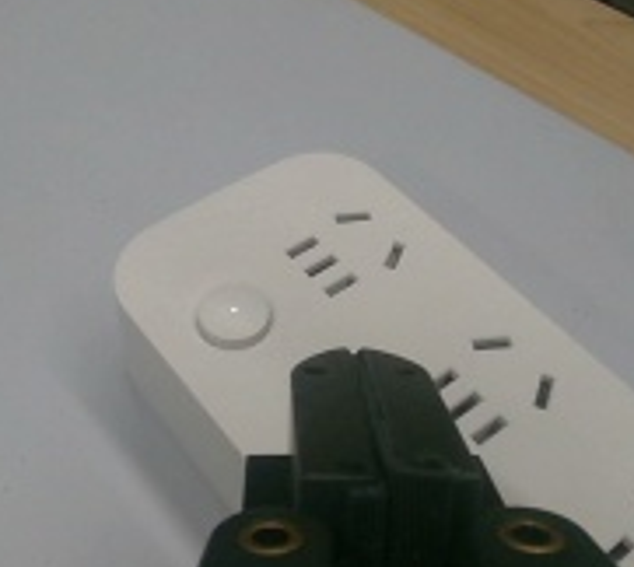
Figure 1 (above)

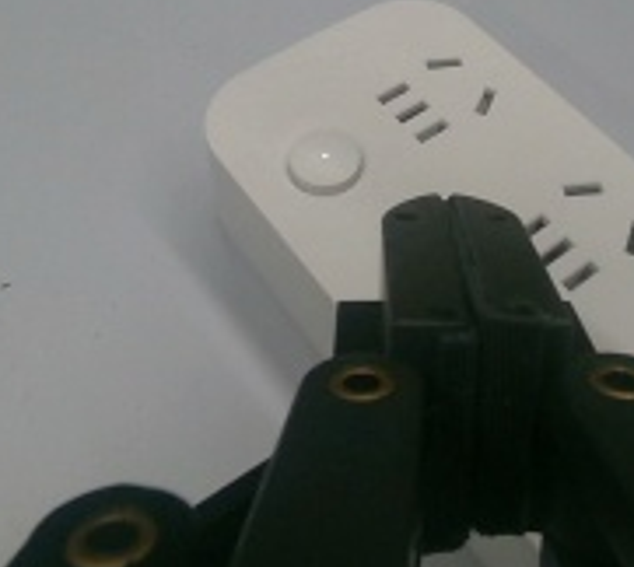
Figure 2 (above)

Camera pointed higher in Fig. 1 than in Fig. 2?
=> Yes
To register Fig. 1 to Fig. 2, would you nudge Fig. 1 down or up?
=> Up
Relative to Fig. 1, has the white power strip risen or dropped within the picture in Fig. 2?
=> Risen
